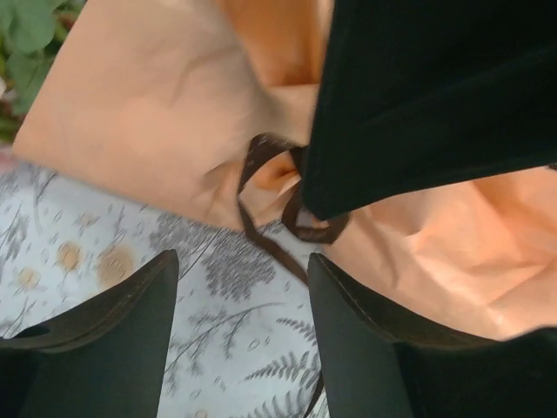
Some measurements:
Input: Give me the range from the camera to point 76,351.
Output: 0.058m
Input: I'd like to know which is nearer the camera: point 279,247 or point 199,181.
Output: Point 199,181
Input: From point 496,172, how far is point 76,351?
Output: 0.092m
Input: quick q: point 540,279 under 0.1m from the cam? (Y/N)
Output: N
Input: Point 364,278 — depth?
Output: 0.187m
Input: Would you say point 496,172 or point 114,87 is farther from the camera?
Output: Point 114,87
